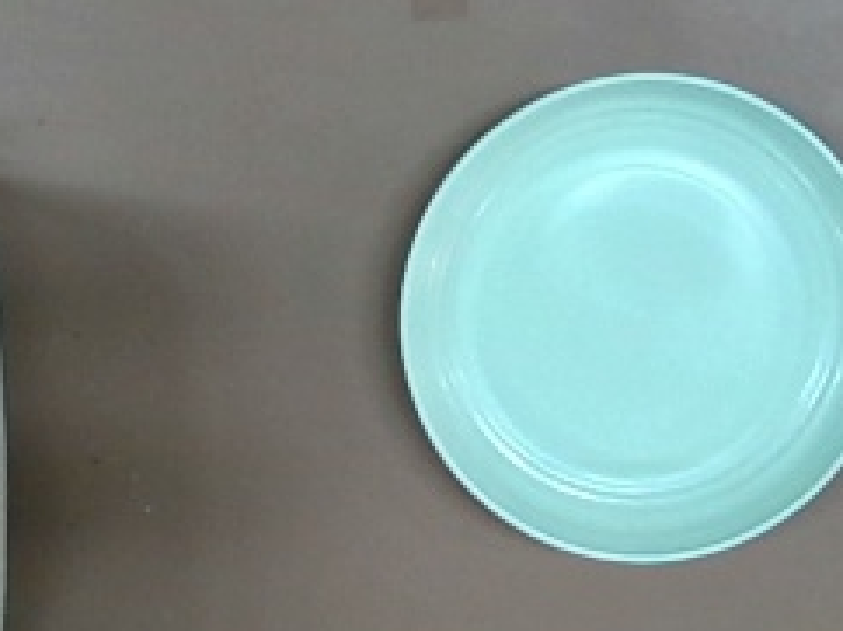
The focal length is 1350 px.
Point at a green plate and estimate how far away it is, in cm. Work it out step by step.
Pixel: (649, 284)
Endpoints: (647, 74), (647, 559)
Size in the image = 559 - 74 = 485 px
Real size ≈ 19.7 cm
Depth = focal length · real size / size in the image = 1350 · 19.7 / 485 = 54.8 cm
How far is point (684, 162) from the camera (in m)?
0.55
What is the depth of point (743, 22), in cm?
55.9
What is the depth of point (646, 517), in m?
0.56
